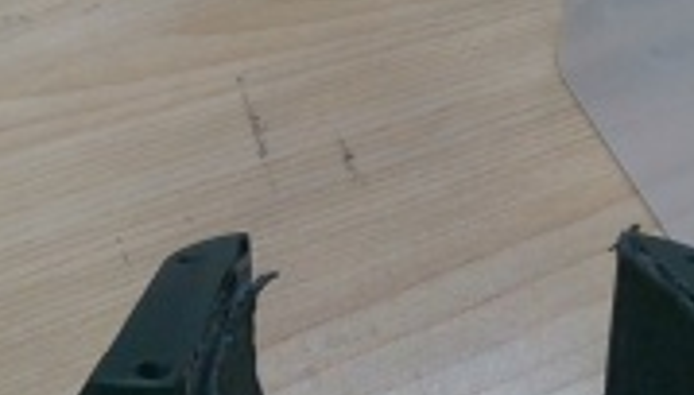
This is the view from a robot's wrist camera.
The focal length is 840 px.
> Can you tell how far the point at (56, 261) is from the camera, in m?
0.220 metres
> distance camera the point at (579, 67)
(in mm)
219 millimetres
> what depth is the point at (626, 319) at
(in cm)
9.8 centimetres
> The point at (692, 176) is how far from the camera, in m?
0.186 metres
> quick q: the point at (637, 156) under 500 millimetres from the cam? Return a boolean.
true
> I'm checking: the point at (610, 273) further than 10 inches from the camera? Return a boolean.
false
